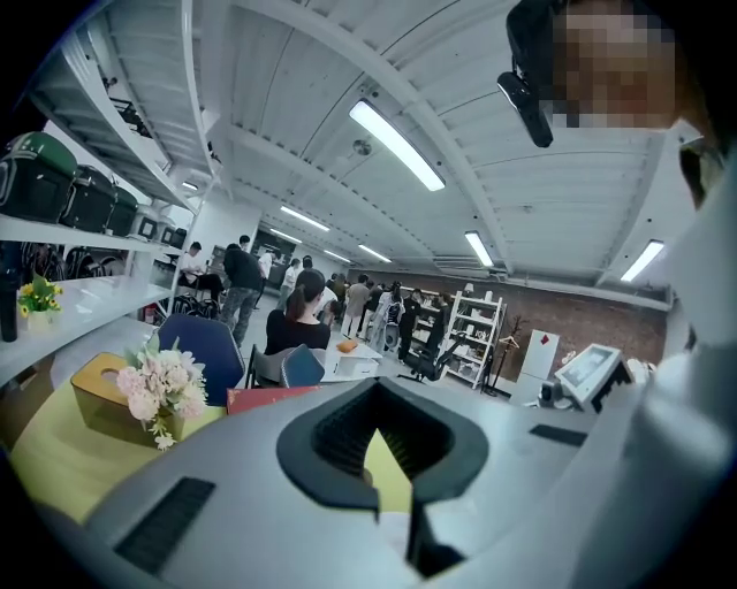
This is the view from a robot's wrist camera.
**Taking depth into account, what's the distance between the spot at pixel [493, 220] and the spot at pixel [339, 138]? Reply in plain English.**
About 2.40 m.

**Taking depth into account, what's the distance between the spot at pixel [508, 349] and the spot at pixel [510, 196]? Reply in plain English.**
About 2.95 m.

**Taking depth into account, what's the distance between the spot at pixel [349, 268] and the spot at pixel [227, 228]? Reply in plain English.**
About 3.90 m.

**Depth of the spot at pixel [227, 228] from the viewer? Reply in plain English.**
The spot at pixel [227, 228] sits about 4.09 m away.

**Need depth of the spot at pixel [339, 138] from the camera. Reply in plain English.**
Approximately 1.72 m.

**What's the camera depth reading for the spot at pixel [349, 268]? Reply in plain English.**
The spot at pixel [349, 268] sits about 5.14 m away.

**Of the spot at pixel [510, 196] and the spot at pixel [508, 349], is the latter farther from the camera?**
yes

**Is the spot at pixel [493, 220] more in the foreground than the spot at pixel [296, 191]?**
yes

